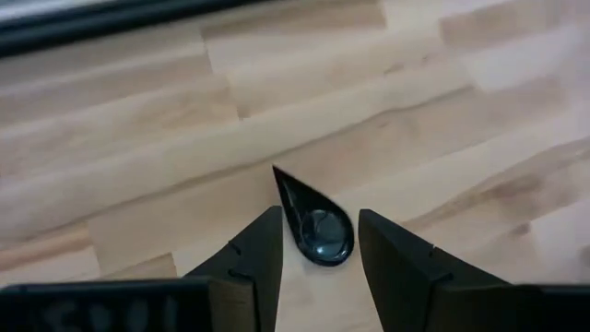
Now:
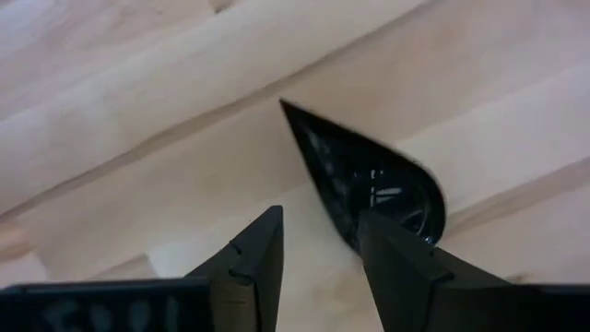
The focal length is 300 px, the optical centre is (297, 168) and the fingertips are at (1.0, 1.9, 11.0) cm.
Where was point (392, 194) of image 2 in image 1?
[326, 224]
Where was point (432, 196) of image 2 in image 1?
[347, 227]
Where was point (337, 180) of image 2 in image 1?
[299, 213]
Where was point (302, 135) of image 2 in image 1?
[281, 185]
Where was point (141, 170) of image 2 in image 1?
[178, 198]
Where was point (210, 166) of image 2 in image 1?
[222, 200]
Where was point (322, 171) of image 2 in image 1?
[290, 207]
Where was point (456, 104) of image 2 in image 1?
[363, 178]
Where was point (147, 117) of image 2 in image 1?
[189, 167]
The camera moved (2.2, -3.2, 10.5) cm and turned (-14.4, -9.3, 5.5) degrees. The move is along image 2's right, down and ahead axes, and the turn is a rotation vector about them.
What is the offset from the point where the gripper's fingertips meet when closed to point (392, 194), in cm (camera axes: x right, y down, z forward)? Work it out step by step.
Match in image 1: (326, 224)
Lens distortion: small
Corrected for the turn = (326, 224) rotated by (14.4, 9.3, -5.5) degrees = (378, 143)
Parallax in y = 143 - 194 = -51 px
Pixels from centre = 143 - 168 = -25 px
Depth = (focal length × move down - pixels from centre × move ahead) / parallax = (300 × (-3.2) - (-25) × 10.5) / (-51) = (-960 - (-262.5)) / (-51) = -697.5 / (-51) = 13.7 cm
Right of the camera = (x - centre x) × depth / focal length = (392 - 297) × 13.7 / 300 = 4.3 cm
Down from the camera = (y - centre y) × depth / focal length = (194 - 168) × 13.7 / 300 = 1.2 cm
Offset = (right, down, depth) - fingertips = (4.3, 1.2, 13.7) - (1.0, 1.9, 11.0) = (3.3, -0.7, 2.7) cm
Is that point where the fingertips would close? no
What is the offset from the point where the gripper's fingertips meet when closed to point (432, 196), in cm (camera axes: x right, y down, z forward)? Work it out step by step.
Match in image 1: (347, 227)
Lens distortion: small
Corrected for the turn = (347, 227) rotated by (14.4, 9.3, -5.5) degrees = (400, 144)
Parallax in y = 144 - 196 = -52 px
Pixels from centre = 144 - 168 = -24 px
Depth = (focal length × move down - pixels from centre × move ahead) / parallax = (300 × (-3.2) - (-24) × 10.5) / (-52) = (-960 - (-252)) / (-52) = -708 / (-52) = 13.6 cm
Right of the camera = (x - centre x) × depth / focal length = (432 - 297) × 13.6 / 300 = 6.1 cm
Down from the camera = (y - centre y) × depth / focal length = (196 - 168) × 13.6 / 300 = 1.3 cm
Offset = (right, down, depth) - fingertips = (6.1, 1.3, 13.6) - (1.0, 1.9, 11.0) = (5.1, -0.6, 2.6) cm
Is that point where the fingertips would close? no
